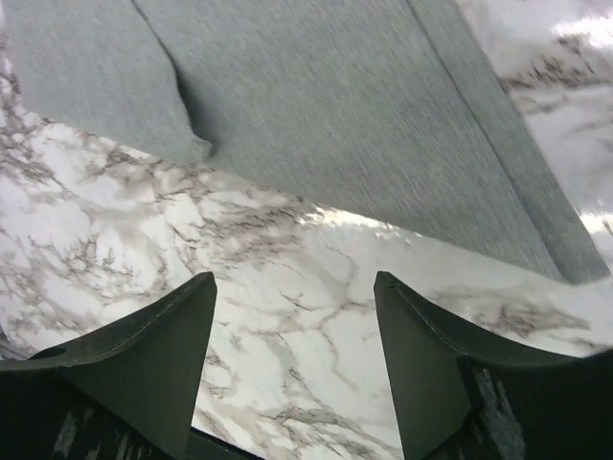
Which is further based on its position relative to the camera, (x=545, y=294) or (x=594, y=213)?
(x=545, y=294)

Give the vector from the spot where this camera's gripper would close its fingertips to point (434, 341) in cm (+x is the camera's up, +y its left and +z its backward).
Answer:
(-0.4, -3.3, 6.9)

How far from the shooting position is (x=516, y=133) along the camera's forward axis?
0.555 feet

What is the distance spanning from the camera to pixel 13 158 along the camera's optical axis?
1.343ft

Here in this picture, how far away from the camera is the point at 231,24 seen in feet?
0.718

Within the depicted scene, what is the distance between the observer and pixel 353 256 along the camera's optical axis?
23.6 centimetres

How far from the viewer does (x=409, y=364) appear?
0.099 meters

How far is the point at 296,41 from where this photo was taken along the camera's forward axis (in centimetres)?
20.4

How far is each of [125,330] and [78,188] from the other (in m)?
0.338

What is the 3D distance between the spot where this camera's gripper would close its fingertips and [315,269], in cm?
10.7

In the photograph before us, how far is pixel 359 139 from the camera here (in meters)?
0.207

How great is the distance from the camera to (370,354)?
0.846 ft

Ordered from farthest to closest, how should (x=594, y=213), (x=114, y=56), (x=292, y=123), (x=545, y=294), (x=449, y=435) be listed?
(x=114, y=56), (x=292, y=123), (x=545, y=294), (x=594, y=213), (x=449, y=435)

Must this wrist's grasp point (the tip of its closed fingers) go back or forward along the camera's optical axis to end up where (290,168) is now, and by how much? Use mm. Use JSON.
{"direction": "forward", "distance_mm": 81}

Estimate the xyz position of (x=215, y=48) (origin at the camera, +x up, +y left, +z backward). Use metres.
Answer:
(0.113, 0.058, -0.229)

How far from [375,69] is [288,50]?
5.2 centimetres

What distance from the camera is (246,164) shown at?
9.55 inches

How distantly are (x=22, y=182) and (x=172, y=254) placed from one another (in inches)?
9.29

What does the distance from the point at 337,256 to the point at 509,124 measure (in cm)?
12.1

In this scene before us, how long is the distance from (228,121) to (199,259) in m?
0.123

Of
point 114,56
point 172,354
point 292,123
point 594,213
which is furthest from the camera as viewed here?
point 114,56

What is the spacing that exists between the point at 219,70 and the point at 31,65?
0.215 metres

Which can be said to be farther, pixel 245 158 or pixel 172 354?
pixel 245 158

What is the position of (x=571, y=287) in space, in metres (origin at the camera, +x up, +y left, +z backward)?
(-0.027, -0.127, -0.180)

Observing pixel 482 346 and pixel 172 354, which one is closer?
pixel 482 346

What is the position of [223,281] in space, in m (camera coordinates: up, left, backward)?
(-0.040, 0.070, -0.307)

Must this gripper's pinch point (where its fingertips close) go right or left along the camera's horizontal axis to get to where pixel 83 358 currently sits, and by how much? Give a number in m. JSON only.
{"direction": "left", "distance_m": 0.036}
